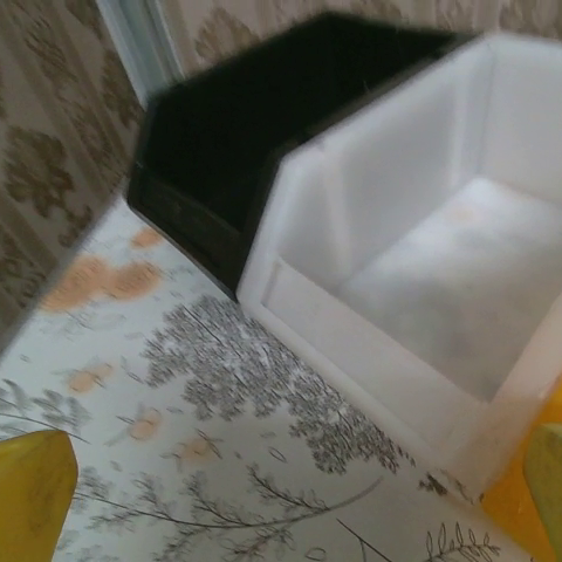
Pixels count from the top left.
To get the tool pointing straight at the black bin near (218, 131), which way do I go and by how much?
Answer:
4.8 cm left and 3.2 cm up
Tell me the along-axis distance from the gripper's tips to the white bin near (429, 262).
Answer:
14.9 cm
Give the lateral move that would center the gripper on the white bin near (429, 262).
Answer:
7.0 cm right
